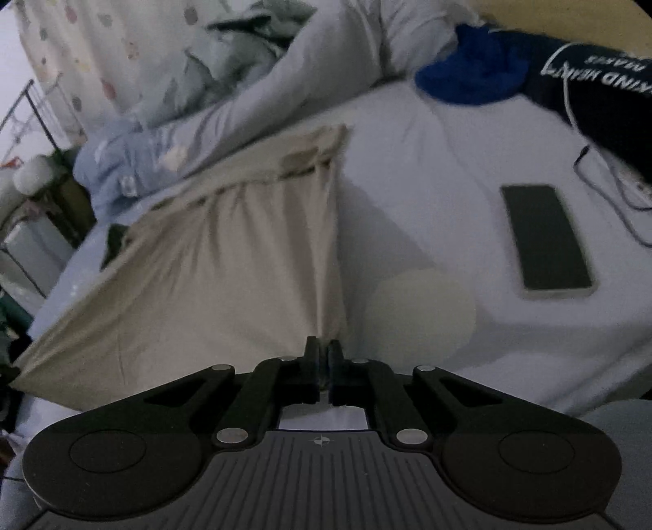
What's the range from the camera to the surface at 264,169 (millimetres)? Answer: The surface at 264,169 appears at a camera distance of 514 millimetres.
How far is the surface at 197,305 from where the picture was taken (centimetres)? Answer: The surface at 197,305 appears at a camera distance of 32.3 centimetres.
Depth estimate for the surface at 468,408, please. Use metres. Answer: The surface at 468,408 has a depth from the camera of 0.062 metres.
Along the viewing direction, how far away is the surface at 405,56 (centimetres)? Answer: Along the camera's viewing axis, the surface at 405,56 is 73.5 centimetres out.
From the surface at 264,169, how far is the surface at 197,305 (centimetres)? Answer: The Euclidean distance from the surface at 264,169 to the surface at 197,305 measures 29.2 centimetres.
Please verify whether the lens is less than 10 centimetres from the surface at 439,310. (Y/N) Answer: N.
